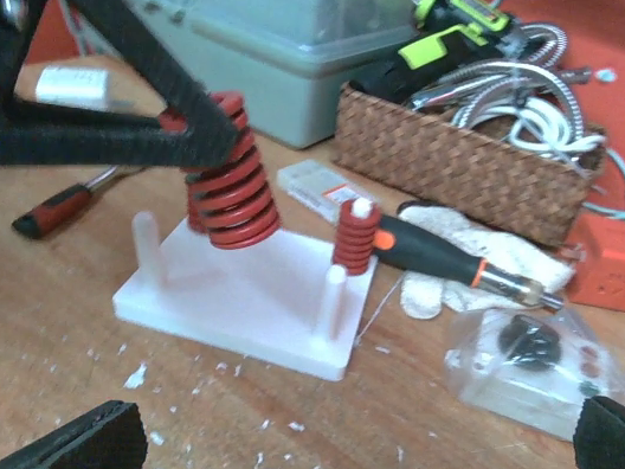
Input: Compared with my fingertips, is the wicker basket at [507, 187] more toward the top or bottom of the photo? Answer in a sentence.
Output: The wicker basket at [507, 187] is nearer the top of the photo than the fingertips.
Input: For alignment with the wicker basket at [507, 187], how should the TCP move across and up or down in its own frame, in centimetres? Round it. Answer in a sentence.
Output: It's 13 centimetres to the right and 6 centimetres down in the gripper's frame.
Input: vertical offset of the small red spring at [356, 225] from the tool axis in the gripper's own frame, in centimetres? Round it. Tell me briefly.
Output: It's 5 centimetres down.
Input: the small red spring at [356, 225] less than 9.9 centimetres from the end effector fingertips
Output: no
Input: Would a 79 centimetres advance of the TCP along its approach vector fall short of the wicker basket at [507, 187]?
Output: no
